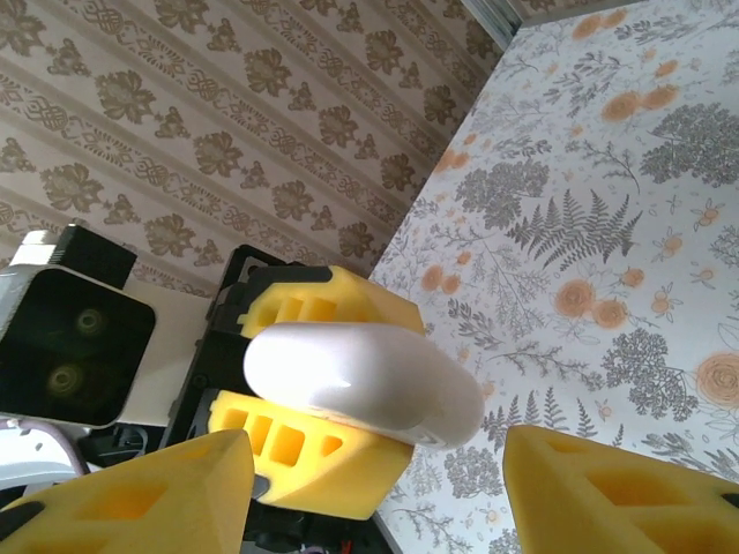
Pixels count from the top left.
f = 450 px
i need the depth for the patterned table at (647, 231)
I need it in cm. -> I'd say 42.5 cm.
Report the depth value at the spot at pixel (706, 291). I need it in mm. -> Somewhere near 365 mm.
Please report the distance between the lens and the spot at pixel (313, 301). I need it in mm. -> The spot at pixel (313, 301) sits about 136 mm away.
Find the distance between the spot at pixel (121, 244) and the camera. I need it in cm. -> Around 64.4 cm.
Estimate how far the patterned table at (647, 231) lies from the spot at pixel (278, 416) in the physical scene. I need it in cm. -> About 42.3 cm.
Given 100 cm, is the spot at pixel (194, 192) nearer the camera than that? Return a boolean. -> true
